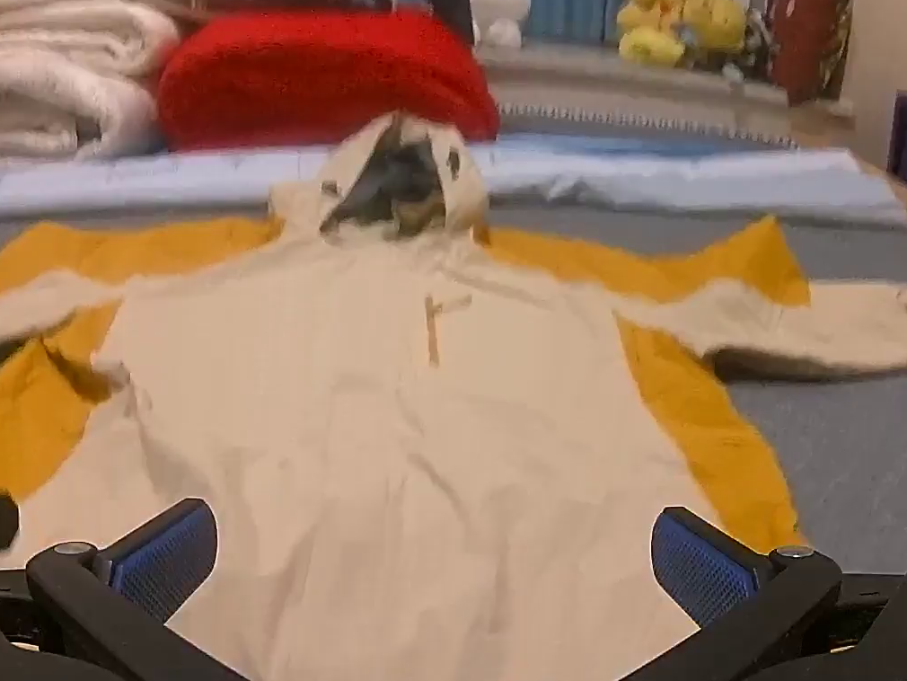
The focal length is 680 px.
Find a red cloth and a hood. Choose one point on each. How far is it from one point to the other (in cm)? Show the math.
Red cloth: pixel (259, 77), depth ≈ 100.0 cm
Hood: pixel (403, 175), depth ≈ 80.6 cm
Offset in the image plane ≈ 33.5 cm
Depth offset = 100.0 - 80.6 = 19.4 cm
Total distance = √(offset in the image plane² + depth offset²) = √(33.5² + 19.4²) = 38.7 cm
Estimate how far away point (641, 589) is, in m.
0.330
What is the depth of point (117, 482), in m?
0.386
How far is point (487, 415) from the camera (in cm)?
46.6
